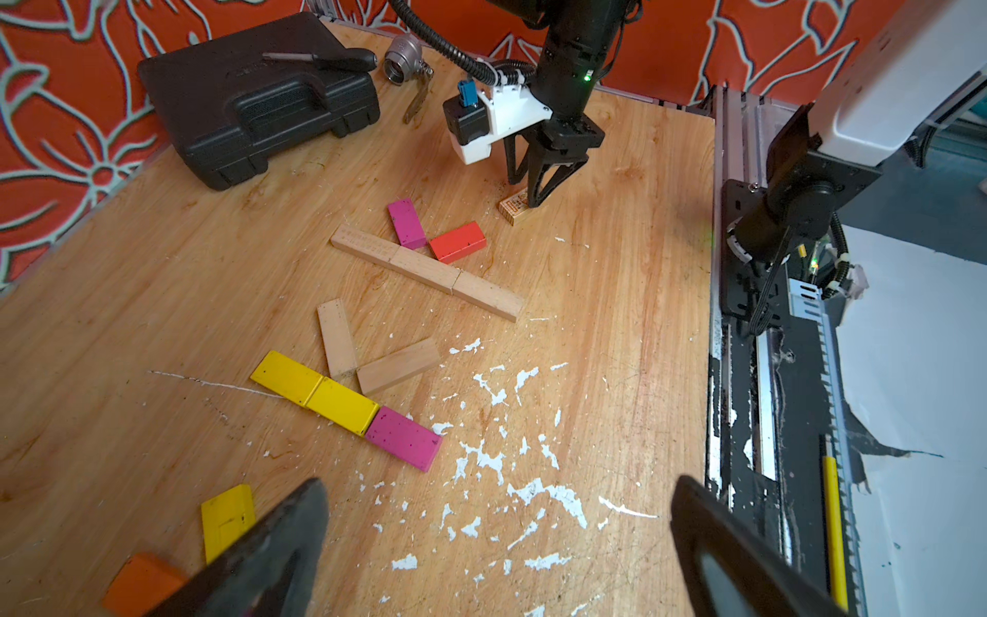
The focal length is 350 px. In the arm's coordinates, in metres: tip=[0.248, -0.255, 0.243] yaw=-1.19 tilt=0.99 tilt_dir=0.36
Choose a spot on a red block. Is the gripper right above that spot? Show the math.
Red block: pixel (458, 241)
Going straight down, the gripper lands at: (492, 504)
Error right in the picture: about -0.040 m
Error up in the picture: about 0.245 m
Picture right, in the arm's axes = (cos(yaw), sin(yaw)) = (cos(-1.19), sin(-1.19)) = (0.372, -0.928)
Picture up, in the arm's axes = (-sin(yaw), cos(yaw)) = (0.928, 0.372)
Move = error right * picture right + error up * picture up = -0.040 * (0.372, -0.928) + 0.245 * (0.928, 0.372) = (0.212, 0.128) m
New position = tip + move = (0.248, -0.255) + (0.212, 0.128) = (0.460, -0.127) m
Length of the move = sqrt(0.212^2 + 0.128^2) = 0.248 m
Lined up (within 0.02 m)? 0.248 >= 0.02, so no
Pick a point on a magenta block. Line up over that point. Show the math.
Magenta block: pixel (403, 438)
Going straight down, the gripper lands at: (492, 504)
Error right in the picture: about -0.077 m
Error up in the picture: about 0.047 m
Picture right, in the arm's axes = (cos(yaw), sin(yaw)) = (cos(-1.19), sin(-1.19)) = (0.372, -0.928)
Picture up, in the arm's axes = (-sin(yaw), cos(yaw)) = (0.928, 0.372)
Move = error right * picture right + error up * picture up = -0.077 * (0.372, -0.928) + 0.047 * (0.928, 0.372) = (0.015, 0.089) m
New position = tip + move = (0.248, -0.255) + (0.015, 0.089) = (0.263, -0.166) m
Length of the move = sqrt(0.015^2 + 0.089^2) = 0.090 m
Lined up to begin with (within 0.02 m)? 0.090 >= 0.02, so no
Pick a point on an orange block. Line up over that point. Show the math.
Orange block: pixel (141, 583)
Going straight down, the gripper lands at: (492, 504)
Error right in the picture: about -0.253 m
Error up in the picture: about -0.044 m
Picture right, in the arm's axes = (cos(yaw), sin(yaw)) = (cos(-1.19), sin(-1.19)) = (0.372, -0.928)
Picture up, in the arm's axes = (-sin(yaw), cos(yaw)) = (0.928, 0.372)
Move = error right * picture right + error up * picture up = -0.253 * (0.372, -0.928) + (-0.044) * (0.928, 0.372) = (-0.135, 0.218) m
New position = tip + move = (0.248, -0.255) + (-0.135, 0.218) = (0.113, -0.037) m
Length of the move = sqrt((-0.135)^2 + 0.218^2) = 0.256 m
Lined up to begin with (within 0.02 m)? 0.256 >= 0.02, so no
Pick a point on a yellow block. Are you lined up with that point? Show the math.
Yellow block: pixel (226, 517)
Going straight down, the gripper lands at: (492, 504)
Error right in the picture: about -0.207 m
Error up in the picture: about -0.008 m
Picture right, in the arm's axes = (cos(yaw), sin(yaw)) = (cos(-1.19), sin(-1.19)) = (0.372, -0.928)
Picture up, in the arm's axes = (-sin(yaw), cos(yaw)) = (0.928, 0.372)
Move = error right * picture right + error up * picture up = -0.207 * (0.372, -0.928) + (-0.008) * (0.928, 0.372) = (-0.084, 0.189) m
New position = tip + move = (0.248, -0.255) + (-0.084, 0.189) = (0.164, -0.066) m
Length of the move = sqrt((-0.084)^2 + 0.189^2) = 0.207 m
Lined up (within 0.02 m)? 0.207 >= 0.02, so no
